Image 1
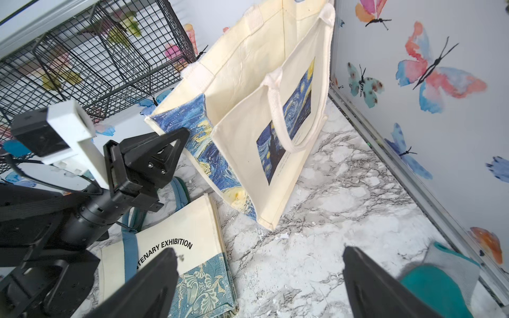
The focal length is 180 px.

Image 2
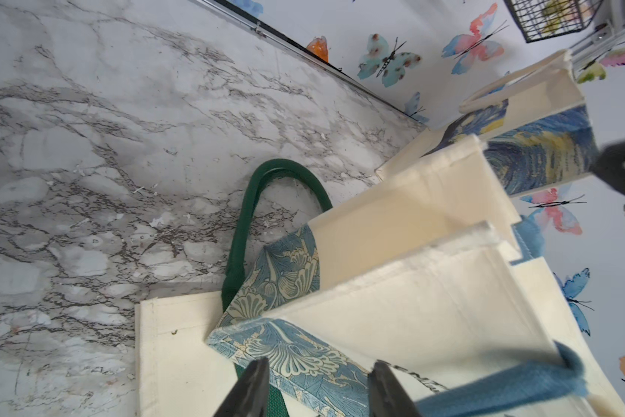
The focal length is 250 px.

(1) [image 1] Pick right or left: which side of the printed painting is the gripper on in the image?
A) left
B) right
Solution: A)
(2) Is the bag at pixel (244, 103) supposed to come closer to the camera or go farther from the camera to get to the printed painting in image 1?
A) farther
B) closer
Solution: A)
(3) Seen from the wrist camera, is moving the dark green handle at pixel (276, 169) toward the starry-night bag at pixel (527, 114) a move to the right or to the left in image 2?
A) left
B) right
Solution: B)
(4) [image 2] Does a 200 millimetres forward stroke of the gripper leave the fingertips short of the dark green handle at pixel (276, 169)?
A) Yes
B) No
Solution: A)
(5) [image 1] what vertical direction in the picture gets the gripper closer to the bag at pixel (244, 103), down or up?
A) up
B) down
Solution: A)
